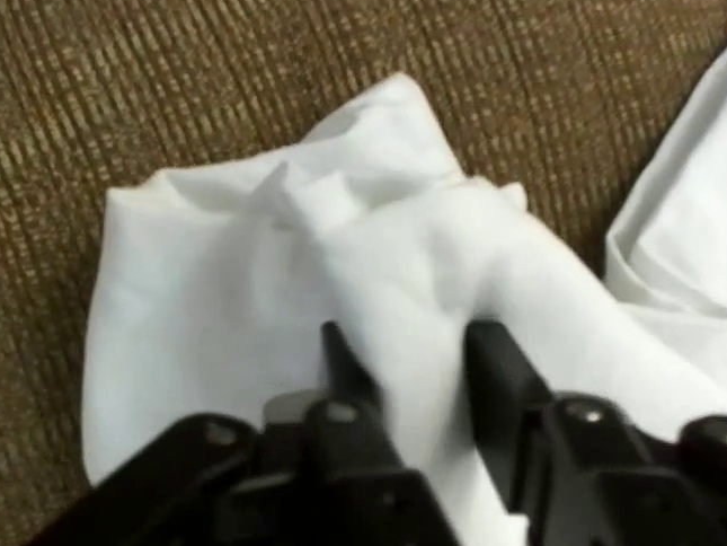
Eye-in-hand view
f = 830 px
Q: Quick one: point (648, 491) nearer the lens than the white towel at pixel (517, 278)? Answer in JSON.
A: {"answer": true}
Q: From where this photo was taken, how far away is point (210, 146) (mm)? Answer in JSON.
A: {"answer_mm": 213}
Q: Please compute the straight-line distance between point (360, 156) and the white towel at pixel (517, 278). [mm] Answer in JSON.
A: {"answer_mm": 45}
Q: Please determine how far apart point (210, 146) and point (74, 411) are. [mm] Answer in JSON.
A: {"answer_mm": 76}
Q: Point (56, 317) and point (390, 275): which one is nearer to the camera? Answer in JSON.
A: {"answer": "point (390, 275)"}
